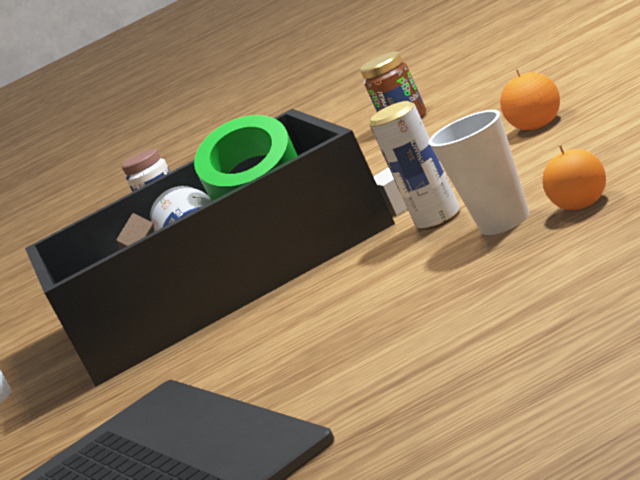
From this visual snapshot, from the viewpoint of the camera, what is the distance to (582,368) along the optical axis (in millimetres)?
1094

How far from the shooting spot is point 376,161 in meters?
1.893

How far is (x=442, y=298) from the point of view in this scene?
135.0 centimetres

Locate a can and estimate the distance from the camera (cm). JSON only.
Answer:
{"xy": [414, 165], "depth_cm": 151.7}

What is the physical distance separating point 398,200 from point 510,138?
0.592ft

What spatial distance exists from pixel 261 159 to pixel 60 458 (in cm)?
57.2

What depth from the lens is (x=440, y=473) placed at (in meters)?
1.041

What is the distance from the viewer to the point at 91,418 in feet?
4.823

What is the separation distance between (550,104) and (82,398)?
2.093 ft

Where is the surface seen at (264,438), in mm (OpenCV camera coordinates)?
(-47, 167, 1204)

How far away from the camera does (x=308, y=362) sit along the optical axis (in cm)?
135.0

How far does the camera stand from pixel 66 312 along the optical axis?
5.021ft

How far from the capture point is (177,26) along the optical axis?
165.73 inches

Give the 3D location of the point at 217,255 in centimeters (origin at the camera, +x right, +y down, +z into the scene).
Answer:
(-11.2, 1.7, 156.5)

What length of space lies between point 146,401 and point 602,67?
78.0 centimetres

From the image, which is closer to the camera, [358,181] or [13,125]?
[358,181]

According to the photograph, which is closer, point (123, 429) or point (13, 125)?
point (123, 429)

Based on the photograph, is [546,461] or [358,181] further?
[358,181]

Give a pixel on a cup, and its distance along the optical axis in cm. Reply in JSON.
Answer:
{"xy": [482, 170], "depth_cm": 141.3}
